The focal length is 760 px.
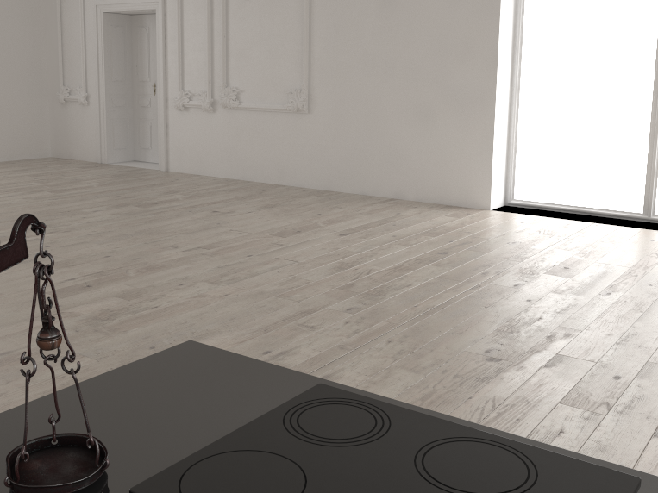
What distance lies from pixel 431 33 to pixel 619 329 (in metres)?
5.03

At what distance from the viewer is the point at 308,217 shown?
26.6 feet

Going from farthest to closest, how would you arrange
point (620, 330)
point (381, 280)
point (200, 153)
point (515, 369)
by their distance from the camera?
point (200, 153)
point (381, 280)
point (620, 330)
point (515, 369)

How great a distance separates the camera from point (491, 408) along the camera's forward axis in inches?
141

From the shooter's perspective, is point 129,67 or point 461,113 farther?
point 129,67

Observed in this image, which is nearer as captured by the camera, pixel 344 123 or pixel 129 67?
pixel 344 123

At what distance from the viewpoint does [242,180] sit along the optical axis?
10.7 metres

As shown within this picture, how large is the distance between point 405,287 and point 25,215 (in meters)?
4.59

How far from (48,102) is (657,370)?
37.6 feet

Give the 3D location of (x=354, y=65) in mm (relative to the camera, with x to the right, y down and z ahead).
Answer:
(323, -2254, 9384)

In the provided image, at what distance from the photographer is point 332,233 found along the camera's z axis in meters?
7.34

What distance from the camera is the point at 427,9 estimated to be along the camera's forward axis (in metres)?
8.69

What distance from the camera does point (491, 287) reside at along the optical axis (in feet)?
18.3

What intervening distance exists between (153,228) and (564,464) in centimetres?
649

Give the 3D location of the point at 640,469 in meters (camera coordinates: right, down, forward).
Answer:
(1.22, 0.87, 3.07)

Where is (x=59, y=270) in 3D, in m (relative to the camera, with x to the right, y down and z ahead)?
(-2.06, 0.18, 5.84)

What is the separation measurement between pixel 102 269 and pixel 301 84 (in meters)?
4.83

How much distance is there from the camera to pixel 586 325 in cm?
478

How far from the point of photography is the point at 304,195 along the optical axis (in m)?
9.55

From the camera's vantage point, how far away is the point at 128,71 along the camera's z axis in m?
12.4

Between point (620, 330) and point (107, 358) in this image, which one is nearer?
point (107, 358)

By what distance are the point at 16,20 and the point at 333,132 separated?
616 centimetres

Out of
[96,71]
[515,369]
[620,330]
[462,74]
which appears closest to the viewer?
[515,369]
